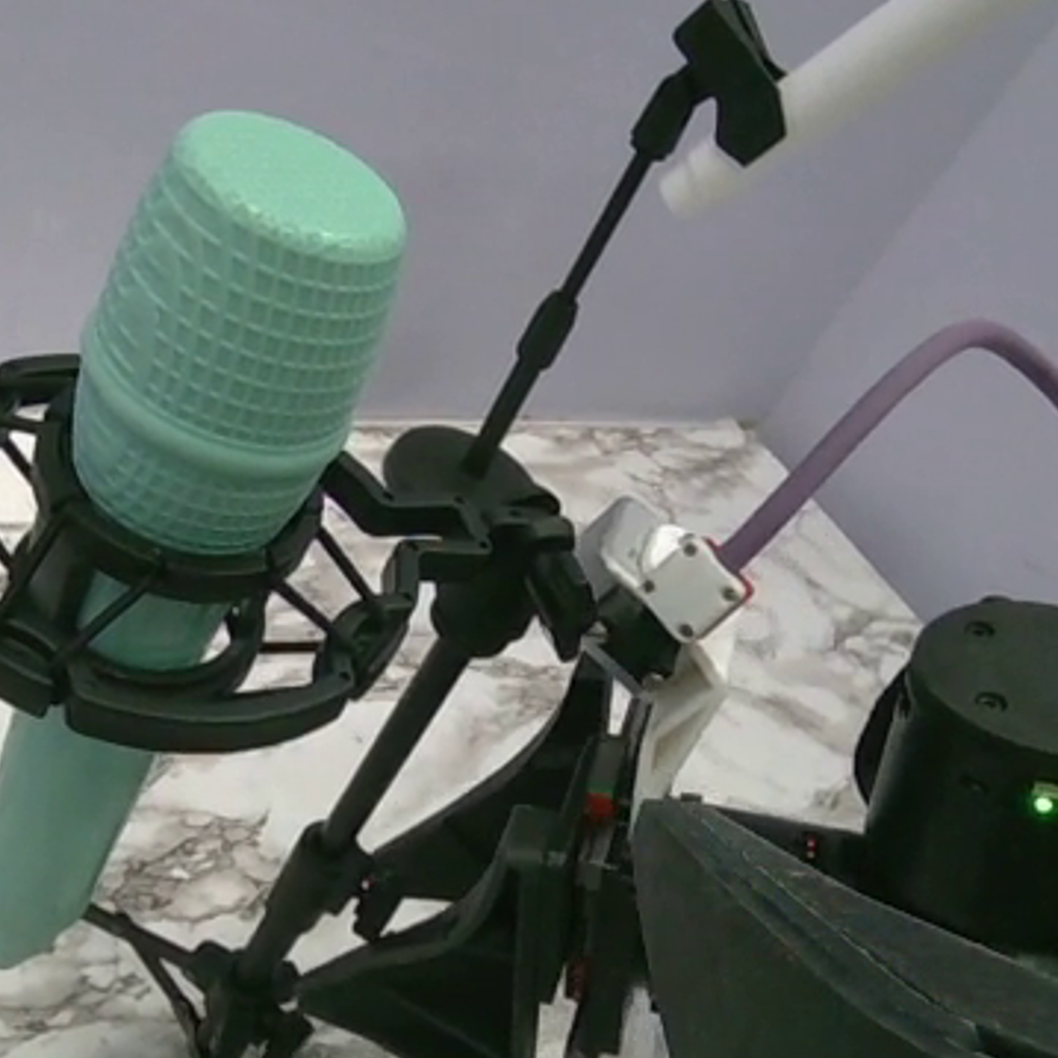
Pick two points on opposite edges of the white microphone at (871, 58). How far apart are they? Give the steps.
True size ≈ 3.4 cm
Endpoints: (853, 27), (892, 93)
Size in pixels = √((892 − 853)² + (93 − 27)²) = 77 px
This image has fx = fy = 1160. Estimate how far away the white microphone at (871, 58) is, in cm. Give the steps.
Distance = focal length × true size / size in pixels = 1160 × 3.4 / 77 = 51.2 cm
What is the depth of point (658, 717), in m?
0.292
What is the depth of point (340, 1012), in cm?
35.5
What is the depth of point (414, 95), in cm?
62.9
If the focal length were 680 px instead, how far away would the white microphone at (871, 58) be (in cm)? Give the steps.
Distance = focal length × true size / size in pixels = 680 × 3.4 / 77 = 30.0 cm
